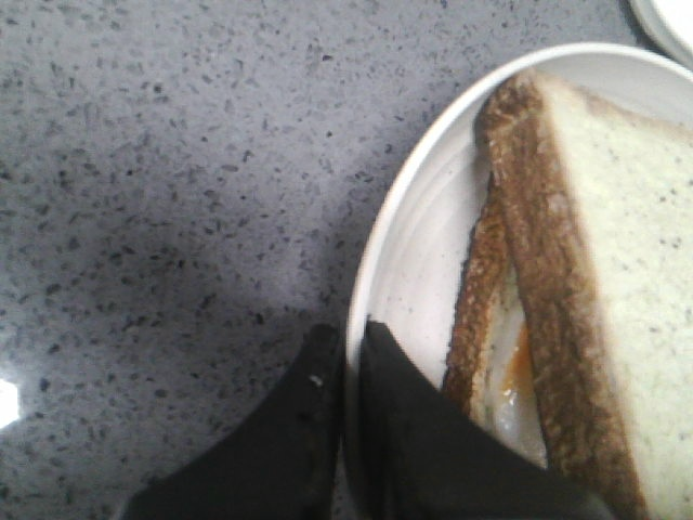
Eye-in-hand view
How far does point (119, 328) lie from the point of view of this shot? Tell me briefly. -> About 11.6 centimetres.
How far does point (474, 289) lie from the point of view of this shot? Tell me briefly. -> About 14.6 centimetres.
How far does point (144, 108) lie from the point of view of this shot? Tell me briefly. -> About 12.4 centimetres.
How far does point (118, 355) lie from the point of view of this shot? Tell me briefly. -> About 11.6 centimetres.
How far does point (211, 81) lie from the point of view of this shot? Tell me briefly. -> About 13.2 centimetres.
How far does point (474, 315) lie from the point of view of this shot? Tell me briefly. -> About 14.2 centimetres.
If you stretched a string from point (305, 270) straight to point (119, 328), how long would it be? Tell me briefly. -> About 4.5 centimetres, straight-line.
